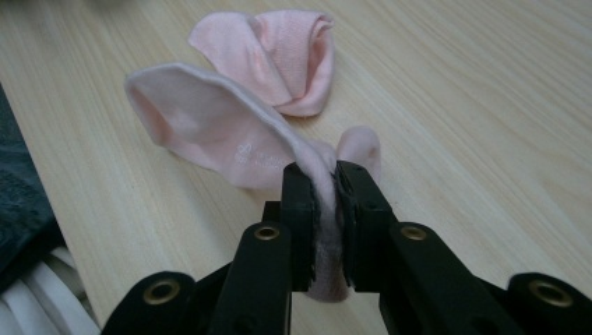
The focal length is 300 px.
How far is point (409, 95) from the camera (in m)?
0.198
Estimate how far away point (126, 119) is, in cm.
19.5
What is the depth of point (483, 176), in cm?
17.8
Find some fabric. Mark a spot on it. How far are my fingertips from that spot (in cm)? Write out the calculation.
Where the fingertips would meet: at (319, 185), depth ≈ 11.2 cm
Fabric: at (270, 49), depth ≈ 17.0 cm
Forward = object depth - fingertip depth = 17.0 - 11.2 = 5.8 cm
Right of the fingertips ≈ -2.3 cm
Down from the fingertips ≈ -7.2 cm
Total distance = sqrt(forward^2 + right^2 + down^2) = sqrt(5.8^2 + (-2.3)^2 + (-7.2)^2) = 9.5 cm
